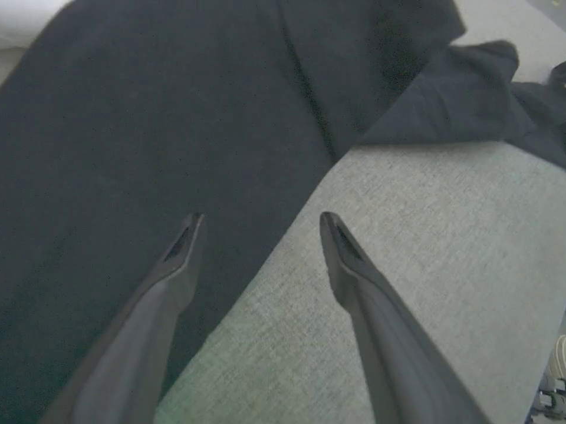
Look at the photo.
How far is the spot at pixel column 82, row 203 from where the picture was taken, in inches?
I'd say 4.9 in.
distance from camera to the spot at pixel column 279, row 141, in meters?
It's 0.159 m away.
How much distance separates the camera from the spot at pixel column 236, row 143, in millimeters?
It's about 152 mm away.
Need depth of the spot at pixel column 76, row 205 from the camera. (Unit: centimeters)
Roughly 12.2 cm.
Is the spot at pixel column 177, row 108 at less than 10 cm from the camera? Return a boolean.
false
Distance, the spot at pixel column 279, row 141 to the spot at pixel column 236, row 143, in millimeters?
Around 24 mm, point to point.
